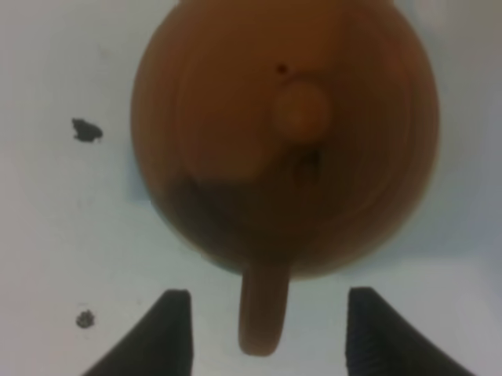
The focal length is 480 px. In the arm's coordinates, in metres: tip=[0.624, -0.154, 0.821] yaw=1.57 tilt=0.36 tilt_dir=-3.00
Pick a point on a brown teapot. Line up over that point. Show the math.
Brown teapot: pixel (293, 203)
Where the gripper would land: (262, 258)
Gap right in the picture ≈ 0.008 m
Gap up in the picture ≈ 0.026 m
Picture right, in the arm's axes = (cos(yaw), sin(yaw)) = (cos(1.57), sin(1.57)) = (0.001, 1.000)
Picture up, in the arm's axes = (-sin(yaw), cos(yaw)) = (-1.000, 0.001)
Move = gap right × picture right + gap up × picture up = 0.008 × (0.001, 1.000) + 0.026 × (-1.000, 0.001) = (-0.026, 0.008) m
Target = tip + move = (0.624, -0.154) + (-0.026, 0.008) = (0.598, -0.146) m
Distance to move = √((-0.026)² + 0.008²) = 0.027 m
Already lined up (within 0.02 m)? 0.027 ≥ 0.02, so no
